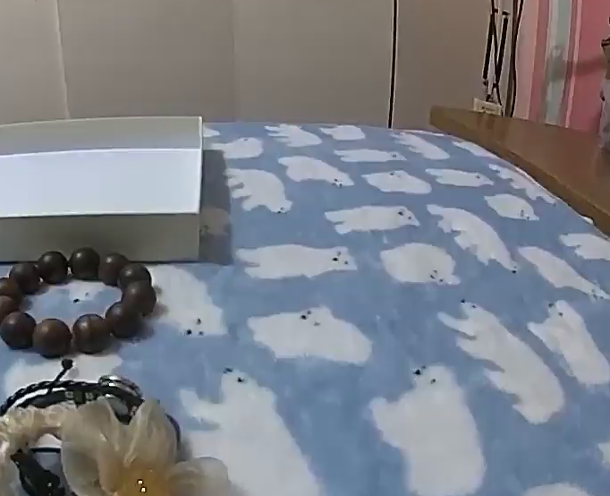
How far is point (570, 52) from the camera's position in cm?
126.9

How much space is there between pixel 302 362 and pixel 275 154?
0.318 metres

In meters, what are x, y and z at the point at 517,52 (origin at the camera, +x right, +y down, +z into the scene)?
(0.618, -0.549, 1.395)

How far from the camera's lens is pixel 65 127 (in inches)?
20.07

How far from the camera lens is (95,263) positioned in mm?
309

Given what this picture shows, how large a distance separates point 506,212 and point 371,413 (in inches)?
12.12

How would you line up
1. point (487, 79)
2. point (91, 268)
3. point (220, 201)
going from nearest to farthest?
point (91, 268) < point (220, 201) < point (487, 79)

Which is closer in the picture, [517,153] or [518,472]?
[518,472]

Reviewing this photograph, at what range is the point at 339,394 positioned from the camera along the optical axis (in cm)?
24.5

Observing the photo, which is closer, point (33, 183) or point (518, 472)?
point (518, 472)

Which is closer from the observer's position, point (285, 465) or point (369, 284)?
point (285, 465)

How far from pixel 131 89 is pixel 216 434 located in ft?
3.835

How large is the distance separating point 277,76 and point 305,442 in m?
1.207

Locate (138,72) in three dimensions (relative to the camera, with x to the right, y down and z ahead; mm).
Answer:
(-367, -423, 1218)

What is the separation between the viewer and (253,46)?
1.268 meters

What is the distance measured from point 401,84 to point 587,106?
49.8 centimetres

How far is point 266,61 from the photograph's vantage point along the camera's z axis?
4.232 ft

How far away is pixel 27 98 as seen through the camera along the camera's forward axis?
1.157m

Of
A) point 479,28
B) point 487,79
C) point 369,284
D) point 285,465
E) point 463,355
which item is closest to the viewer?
point 285,465

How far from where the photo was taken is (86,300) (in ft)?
0.952

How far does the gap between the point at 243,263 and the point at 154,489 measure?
20.2cm

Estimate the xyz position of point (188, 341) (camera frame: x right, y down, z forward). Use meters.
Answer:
(-0.058, 0.047, 0.267)

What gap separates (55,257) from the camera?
0.988 ft
